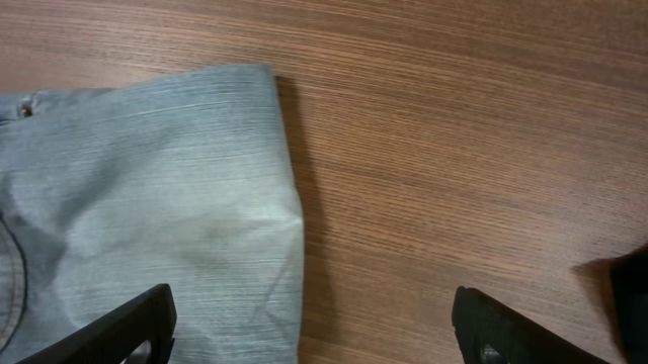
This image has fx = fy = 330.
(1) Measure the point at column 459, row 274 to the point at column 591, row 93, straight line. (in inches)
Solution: About 6.3 in apart.
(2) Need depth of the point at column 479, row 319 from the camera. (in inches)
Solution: 3.2 in.
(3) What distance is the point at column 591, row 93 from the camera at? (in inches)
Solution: 9.2 in or so.
